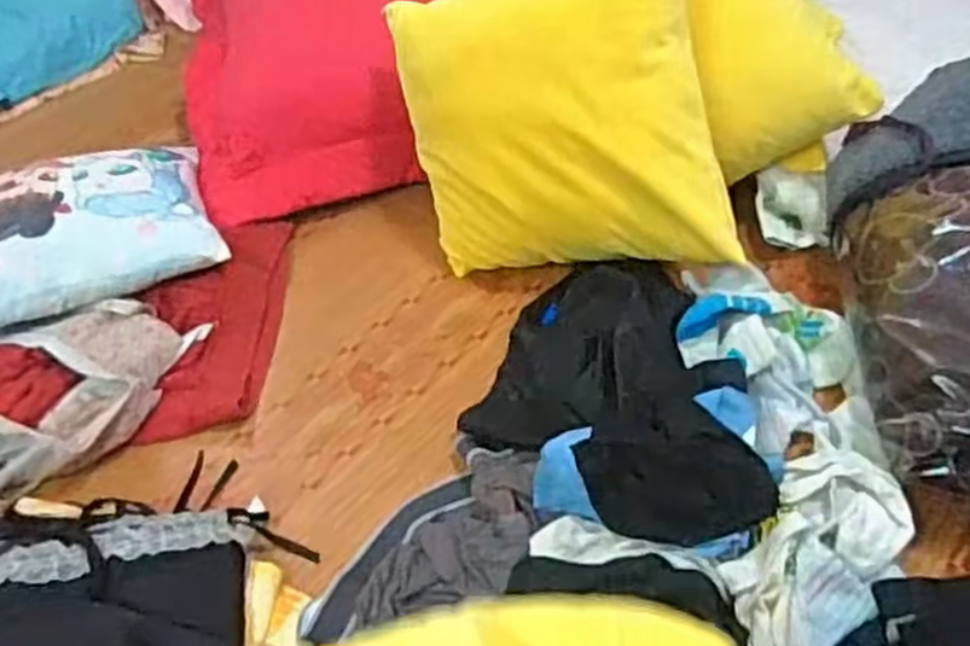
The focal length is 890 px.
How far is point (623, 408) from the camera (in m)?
0.796
